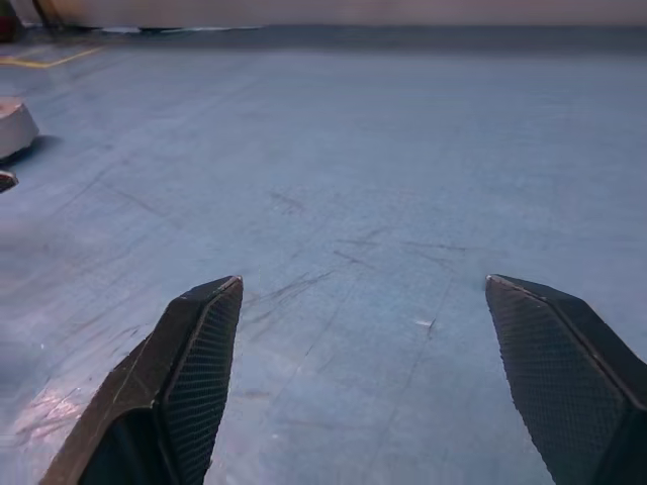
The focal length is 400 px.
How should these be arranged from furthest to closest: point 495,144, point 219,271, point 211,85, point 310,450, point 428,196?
point 211,85 → point 495,144 → point 428,196 → point 219,271 → point 310,450

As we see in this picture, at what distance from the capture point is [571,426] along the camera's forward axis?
0.069 metres

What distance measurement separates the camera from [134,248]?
21.7 cm

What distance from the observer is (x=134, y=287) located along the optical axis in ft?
0.633

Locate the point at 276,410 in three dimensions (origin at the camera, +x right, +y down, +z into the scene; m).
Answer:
(-0.014, 0.058, 0.137)

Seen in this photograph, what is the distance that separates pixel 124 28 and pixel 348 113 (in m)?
0.767

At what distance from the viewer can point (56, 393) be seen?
152 mm

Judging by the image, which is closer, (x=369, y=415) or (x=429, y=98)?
(x=369, y=415)

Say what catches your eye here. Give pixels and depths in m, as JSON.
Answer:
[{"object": "housing", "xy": [15, 125], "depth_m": 0.339}]

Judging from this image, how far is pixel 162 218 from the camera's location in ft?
0.776

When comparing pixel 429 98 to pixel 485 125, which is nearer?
pixel 485 125

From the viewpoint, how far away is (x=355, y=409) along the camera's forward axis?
134 mm

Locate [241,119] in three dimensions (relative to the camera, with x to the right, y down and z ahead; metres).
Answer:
(-0.066, -0.107, 0.345)

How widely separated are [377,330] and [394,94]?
25.9cm

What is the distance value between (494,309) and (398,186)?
0.481ft

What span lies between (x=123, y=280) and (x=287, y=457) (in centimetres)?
12.4

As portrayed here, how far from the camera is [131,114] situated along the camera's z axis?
39.5 centimetres

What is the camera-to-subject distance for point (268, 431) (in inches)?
5.17
